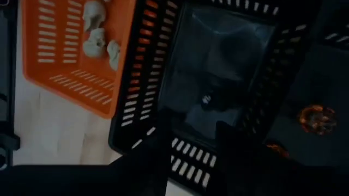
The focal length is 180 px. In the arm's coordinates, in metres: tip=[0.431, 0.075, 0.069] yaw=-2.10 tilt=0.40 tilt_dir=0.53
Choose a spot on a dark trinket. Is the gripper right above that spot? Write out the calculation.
Dark trinket: pixel (210, 95)
Spot straight below the gripper: (211, 107)
Error right in the image ≈ -0.001 m
Error up in the image ≈ 0.012 m
Image right, in the arm's axes = (cos(yaw), sin(yaw)) = (cos(-2.10), sin(-2.10)) = (-0.505, -0.863)
Image up, in the arm's axes = (-sin(yaw), cos(yaw)) = (0.863, -0.505)
Move = error right · image right + error up · image up = -0.001 · (-0.505, -0.863) + 0.012 · (0.863, -0.505) = (0.011, -0.005) m
Target = tip + move = (0.431, 0.075) + (0.011, -0.005) = (0.442, 0.070) m
Length of the move = √(0.011² + (-0.005)²) = 0.012 m
Lined up (within 0.02 m)? 0.012 < 0.02, so yes
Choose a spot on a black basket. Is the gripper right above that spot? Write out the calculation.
Black basket: pixel (218, 76)
Spot straight below the gripper: (211, 107)
Error right in the image ≈ 0.007 m
Error up in the image ≈ 0.030 m
Image right, in the arm's axes = (cos(yaw), sin(yaw)) = (cos(-2.10), sin(-2.10)) = (-0.505, -0.863)
Image up, in the arm's axes = (-sin(yaw), cos(yaw)) = (0.863, -0.505)
Move = error right · image right + error up · image up = 0.007 · (-0.505, -0.863) + 0.030 · (0.863, -0.505) = (0.022, -0.021) m
Target = tip + move = (0.431, 0.075) + (0.022, -0.021) = (0.453, 0.054) m
Length of the move = √(0.022² + (-0.021)²) = 0.030 m
Lined up (within 0.02 m)? 0.030 ≥ 0.02, so no
